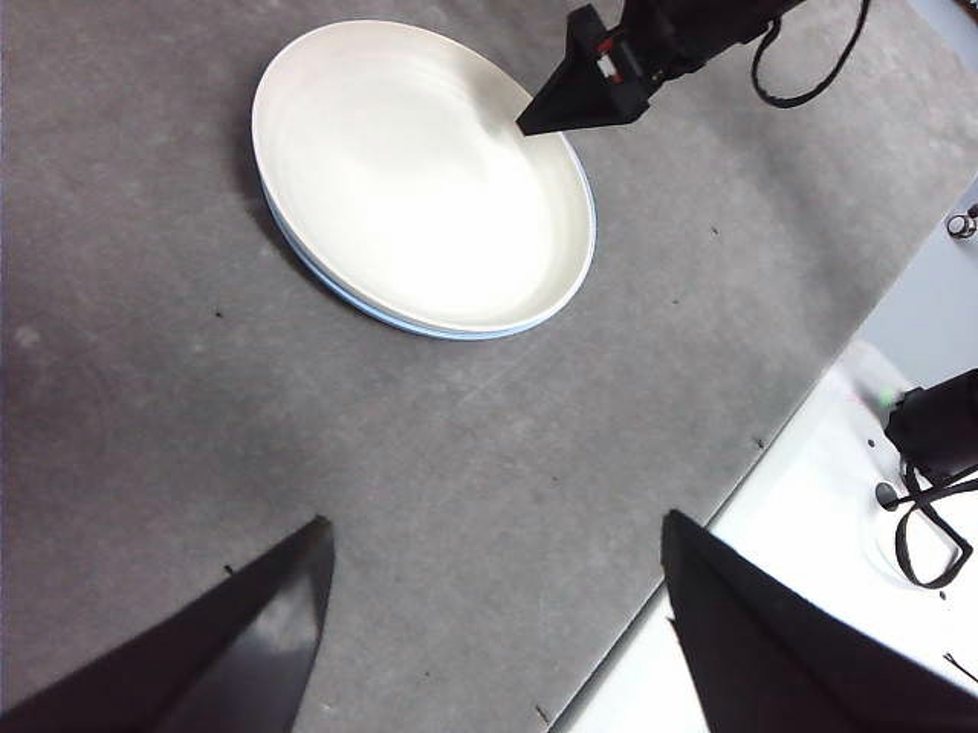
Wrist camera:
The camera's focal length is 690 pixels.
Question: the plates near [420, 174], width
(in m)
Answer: 0.207 m

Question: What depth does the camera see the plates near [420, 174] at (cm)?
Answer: 42.0 cm

